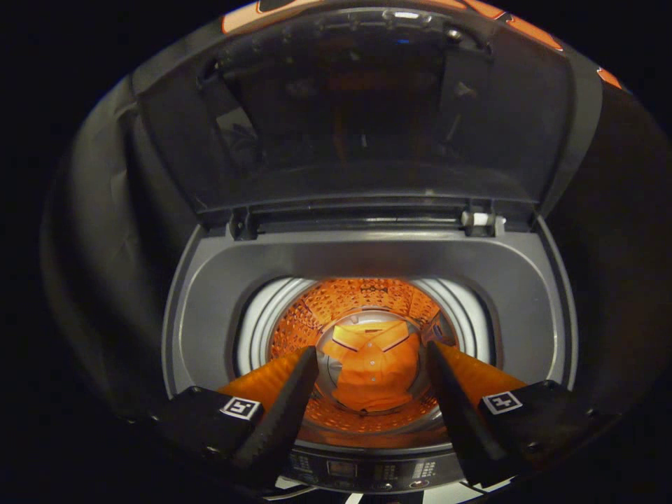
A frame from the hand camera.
Give an estimate of the distance between the drum at pixel x=336, y=301 and the top-loading washing machine at pixel x=210, y=309.
Answer:
13.0 cm.
Along the viewing direction, how far away is the top-loading washing machine at pixel x=210, y=309?
Answer:
19.7 cm.
From the camera's point of view, how much farther is the surface at x=233, y=182 than the surface at x=409, y=178?
Answer:
2.4 cm.
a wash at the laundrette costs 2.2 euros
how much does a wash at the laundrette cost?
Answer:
it costs 2.2 euros.
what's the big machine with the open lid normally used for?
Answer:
it's normally used for washing clothes.
When you look at this photo, can you tell me which of the two, the drum at pixel x=336, y=301 or the surface at x=325, y=243, is positioned farther away from the camera that took it?
Answer:
The drum at pixel x=336, y=301.
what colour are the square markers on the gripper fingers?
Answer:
they're black and white.
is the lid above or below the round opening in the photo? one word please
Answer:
above
